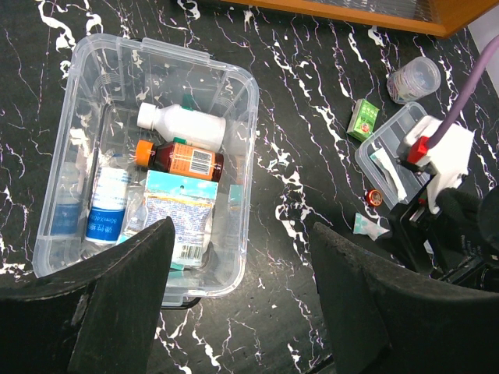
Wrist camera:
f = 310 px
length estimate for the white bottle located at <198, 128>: 10.1 cm
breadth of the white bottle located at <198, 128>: 3.7 cm
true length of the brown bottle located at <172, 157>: 9.9 cm
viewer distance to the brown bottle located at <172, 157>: 34.2 cm
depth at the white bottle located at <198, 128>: 35.6 cm
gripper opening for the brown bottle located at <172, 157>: 3.5 cm
